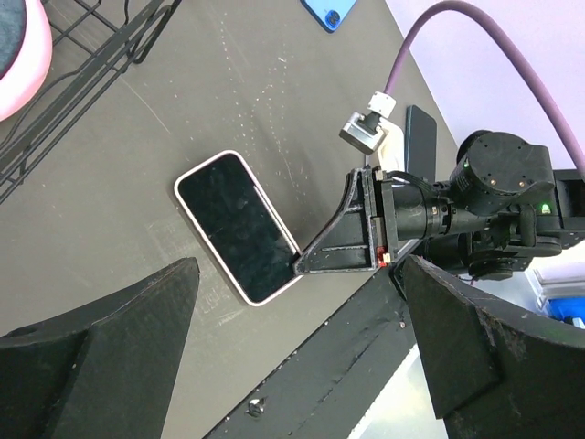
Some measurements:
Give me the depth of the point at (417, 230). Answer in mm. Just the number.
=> 349
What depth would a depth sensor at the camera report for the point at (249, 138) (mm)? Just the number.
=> 416
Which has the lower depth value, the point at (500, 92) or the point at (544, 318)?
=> point at (544, 318)
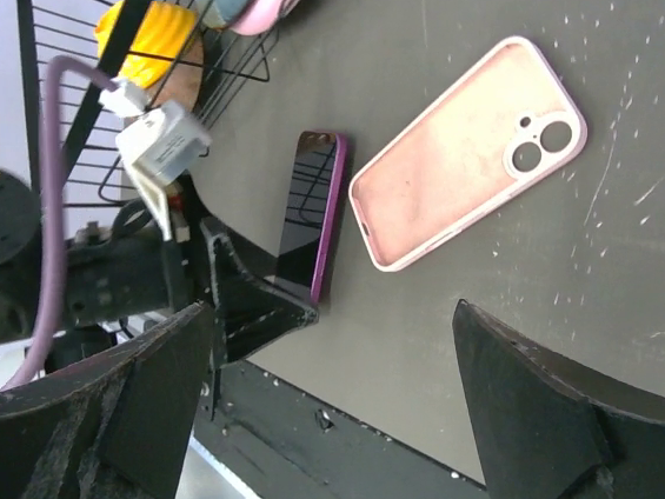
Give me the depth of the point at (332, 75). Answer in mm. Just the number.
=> 362
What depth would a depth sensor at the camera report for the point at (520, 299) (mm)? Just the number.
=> 248
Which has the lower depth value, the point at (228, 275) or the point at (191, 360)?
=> point at (191, 360)
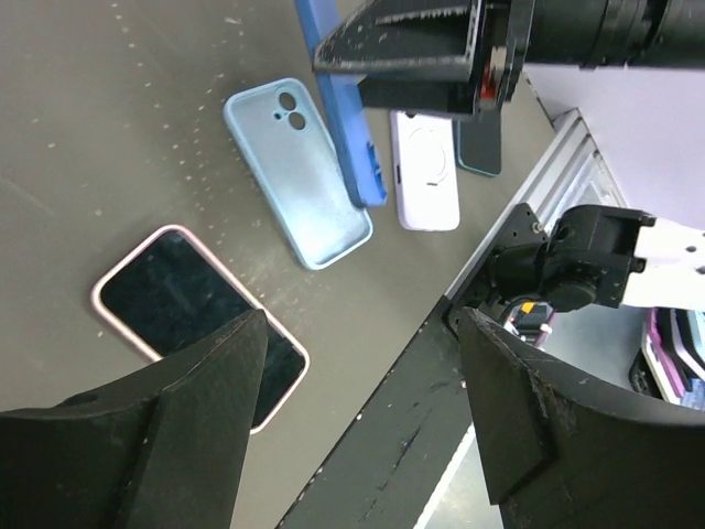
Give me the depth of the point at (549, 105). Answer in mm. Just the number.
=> 640
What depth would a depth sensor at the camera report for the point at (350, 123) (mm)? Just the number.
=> 237
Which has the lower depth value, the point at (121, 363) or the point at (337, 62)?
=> point at (337, 62)
